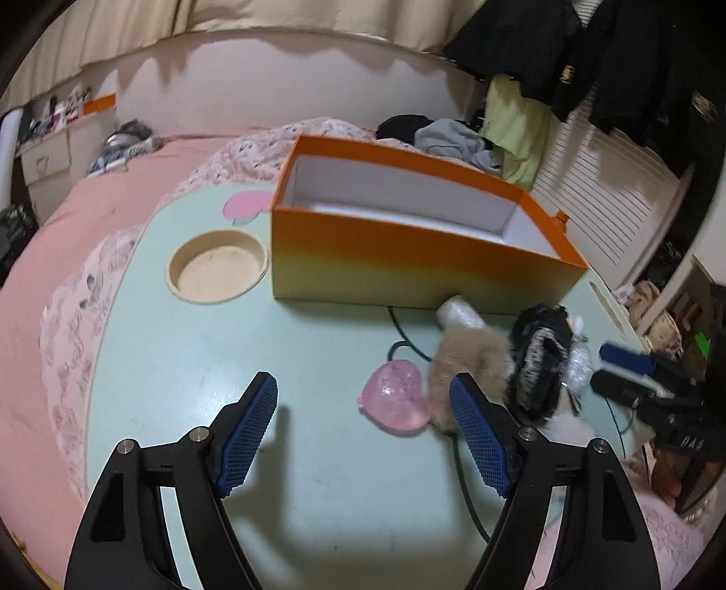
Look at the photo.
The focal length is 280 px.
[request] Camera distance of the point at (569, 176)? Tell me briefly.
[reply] Roughly 0.719 m.
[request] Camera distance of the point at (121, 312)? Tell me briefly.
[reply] Roughly 0.136 m.
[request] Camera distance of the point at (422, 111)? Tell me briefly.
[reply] Roughly 1.174 m.
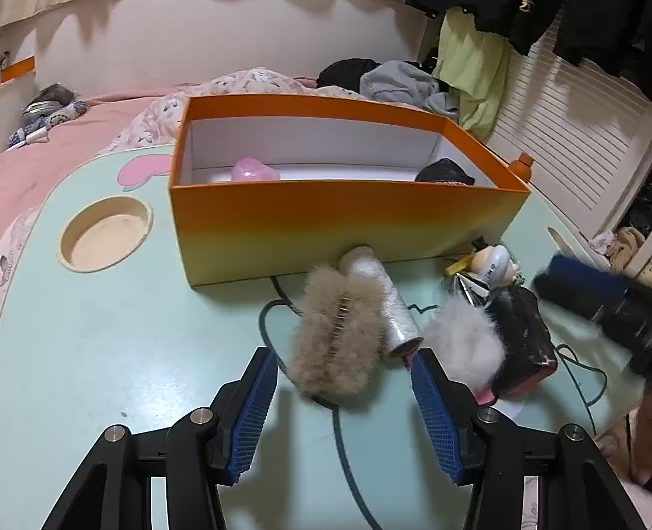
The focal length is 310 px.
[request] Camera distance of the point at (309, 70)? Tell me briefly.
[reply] Roughly 1.209 m.
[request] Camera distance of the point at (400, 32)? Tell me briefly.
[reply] Roughly 1.136 m.
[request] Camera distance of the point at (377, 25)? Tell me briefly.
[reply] Roughly 1.097 m.
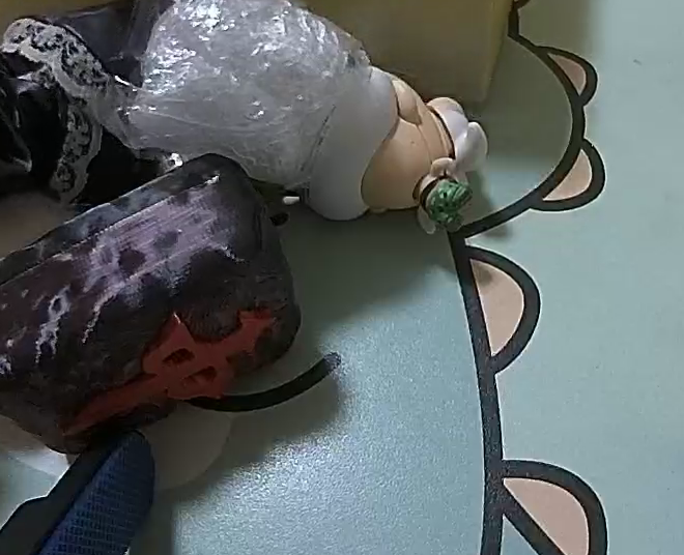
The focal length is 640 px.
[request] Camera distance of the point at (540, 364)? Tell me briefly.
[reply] Roughly 0.121 m.
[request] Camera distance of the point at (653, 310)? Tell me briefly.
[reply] Roughly 0.125 m.
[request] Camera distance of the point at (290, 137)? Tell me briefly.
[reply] Roughly 0.114 m.
